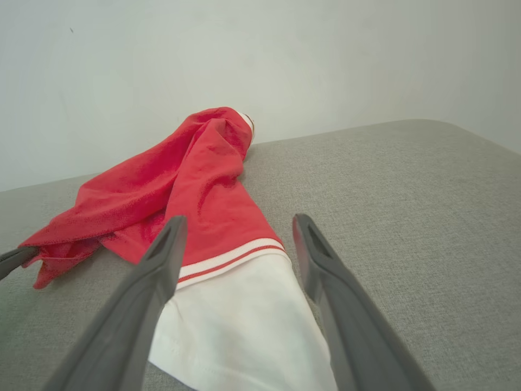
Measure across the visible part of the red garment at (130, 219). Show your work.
Physical size ≈ 20.2 cm
Opposite edges: (40, 249), (239, 183)
Size in the image = √((239 - 40)² + (249 - 183)²) = 210 px
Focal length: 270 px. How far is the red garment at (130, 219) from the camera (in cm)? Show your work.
Depth = focal length × physical size / size in the image = 270 × 20.2 / 210 = 26.0 cm
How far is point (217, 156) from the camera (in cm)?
31.4
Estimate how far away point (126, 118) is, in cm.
61.0
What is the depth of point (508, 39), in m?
0.530
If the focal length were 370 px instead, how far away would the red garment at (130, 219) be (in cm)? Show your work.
Depth = focal length × physical size / size in the image = 370 × 20.2 / 210 = 35.6 cm
